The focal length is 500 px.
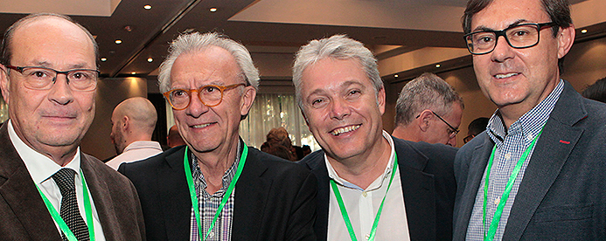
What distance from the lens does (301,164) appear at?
90.6 inches

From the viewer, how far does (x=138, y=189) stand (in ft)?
6.28

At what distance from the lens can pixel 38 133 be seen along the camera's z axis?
4.64 ft

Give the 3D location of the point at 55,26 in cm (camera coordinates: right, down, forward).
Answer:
(-74, -28, 147)

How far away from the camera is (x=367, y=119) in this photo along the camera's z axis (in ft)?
6.65

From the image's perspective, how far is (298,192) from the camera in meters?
1.91

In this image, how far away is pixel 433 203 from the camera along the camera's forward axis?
6.67 feet

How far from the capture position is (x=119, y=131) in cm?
472

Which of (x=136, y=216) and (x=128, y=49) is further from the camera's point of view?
(x=128, y=49)

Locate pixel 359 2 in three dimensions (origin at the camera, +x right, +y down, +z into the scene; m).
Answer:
(0.91, -1.90, 8.10)

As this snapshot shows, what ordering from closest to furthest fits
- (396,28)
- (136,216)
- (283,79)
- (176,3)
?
(136,216) → (176,3) → (396,28) → (283,79)

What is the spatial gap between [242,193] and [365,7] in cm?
672

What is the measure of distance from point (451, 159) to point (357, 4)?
618cm

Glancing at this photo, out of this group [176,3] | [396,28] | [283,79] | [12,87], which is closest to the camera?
[12,87]

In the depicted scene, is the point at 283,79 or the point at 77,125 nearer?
the point at 77,125

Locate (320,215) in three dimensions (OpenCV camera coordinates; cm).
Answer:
(7, 39, 206)

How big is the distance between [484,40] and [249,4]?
5.10 m

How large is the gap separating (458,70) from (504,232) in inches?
442

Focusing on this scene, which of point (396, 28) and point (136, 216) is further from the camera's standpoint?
point (396, 28)

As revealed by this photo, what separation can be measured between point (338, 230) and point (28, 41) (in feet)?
4.31

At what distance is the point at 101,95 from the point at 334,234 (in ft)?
35.7

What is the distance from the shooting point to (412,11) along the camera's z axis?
27.9 feet

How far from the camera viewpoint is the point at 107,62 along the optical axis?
10.2m
